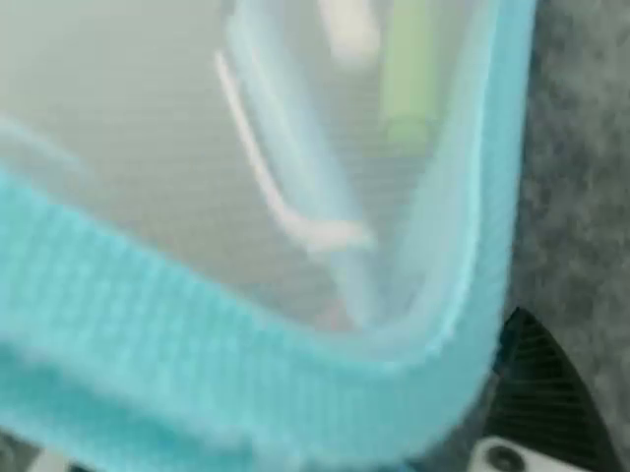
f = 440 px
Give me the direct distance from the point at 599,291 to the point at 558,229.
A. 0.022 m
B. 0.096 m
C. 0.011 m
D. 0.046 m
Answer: A.
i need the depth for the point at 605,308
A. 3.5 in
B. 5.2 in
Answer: B.
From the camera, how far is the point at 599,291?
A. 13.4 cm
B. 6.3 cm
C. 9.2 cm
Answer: A.
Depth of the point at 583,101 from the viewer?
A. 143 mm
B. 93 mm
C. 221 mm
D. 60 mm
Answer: A.
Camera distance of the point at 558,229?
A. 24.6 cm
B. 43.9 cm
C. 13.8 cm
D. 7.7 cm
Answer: C.
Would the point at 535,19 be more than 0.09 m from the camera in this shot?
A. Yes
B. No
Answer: A.
